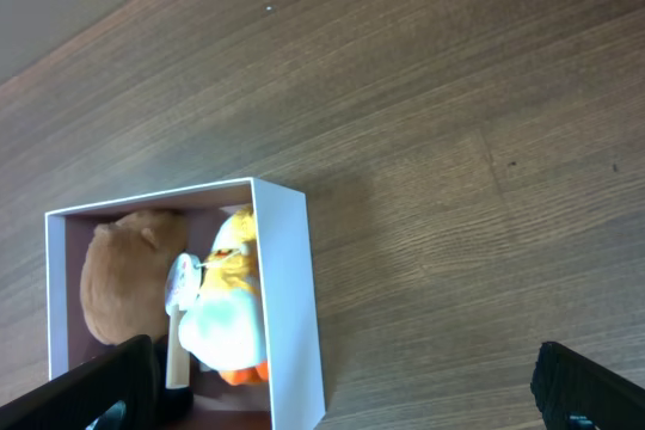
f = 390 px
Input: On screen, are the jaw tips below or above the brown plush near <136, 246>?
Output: Below.
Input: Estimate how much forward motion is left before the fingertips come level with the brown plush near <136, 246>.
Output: 18.3 cm.
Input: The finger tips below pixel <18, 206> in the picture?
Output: Yes.
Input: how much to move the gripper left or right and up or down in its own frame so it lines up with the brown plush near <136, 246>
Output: 16.5 cm left, 7.3 cm down.
